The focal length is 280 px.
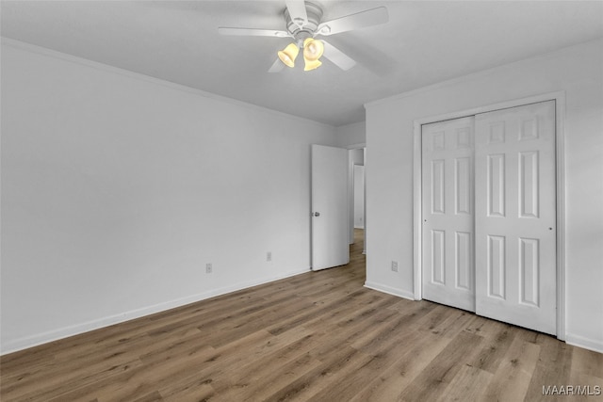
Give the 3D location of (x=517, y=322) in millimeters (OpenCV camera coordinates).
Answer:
(1992, 1119, 2561)

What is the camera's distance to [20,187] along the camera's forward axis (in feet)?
7.29

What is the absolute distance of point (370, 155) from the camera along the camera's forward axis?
144 inches

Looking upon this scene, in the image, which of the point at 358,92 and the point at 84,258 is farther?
the point at 358,92

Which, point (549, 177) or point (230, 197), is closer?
point (549, 177)

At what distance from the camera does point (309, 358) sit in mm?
2092

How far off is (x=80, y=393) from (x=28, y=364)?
67cm

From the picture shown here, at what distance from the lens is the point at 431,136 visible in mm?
3148

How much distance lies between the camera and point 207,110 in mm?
3314

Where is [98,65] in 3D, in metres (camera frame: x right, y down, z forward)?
(-1.87, -1.25, 2.55)

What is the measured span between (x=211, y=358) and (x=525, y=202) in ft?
9.75

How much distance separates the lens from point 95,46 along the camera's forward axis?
2.28 m

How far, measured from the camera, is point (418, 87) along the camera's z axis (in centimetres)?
311

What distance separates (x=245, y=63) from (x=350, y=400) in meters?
2.74

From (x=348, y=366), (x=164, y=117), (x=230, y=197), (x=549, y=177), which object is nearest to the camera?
(x=348, y=366)

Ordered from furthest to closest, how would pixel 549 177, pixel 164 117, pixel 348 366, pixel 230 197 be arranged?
pixel 230 197 > pixel 164 117 > pixel 549 177 > pixel 348 366

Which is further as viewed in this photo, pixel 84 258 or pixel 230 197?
pixel 230 197

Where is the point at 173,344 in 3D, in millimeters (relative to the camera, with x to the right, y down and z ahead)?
(-1059, 1188, 2307)

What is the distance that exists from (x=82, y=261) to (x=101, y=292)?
34 centimetres

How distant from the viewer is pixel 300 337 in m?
2.40

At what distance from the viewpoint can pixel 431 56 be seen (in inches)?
96.4

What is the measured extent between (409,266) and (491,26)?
2420mm

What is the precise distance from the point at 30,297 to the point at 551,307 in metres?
4.35
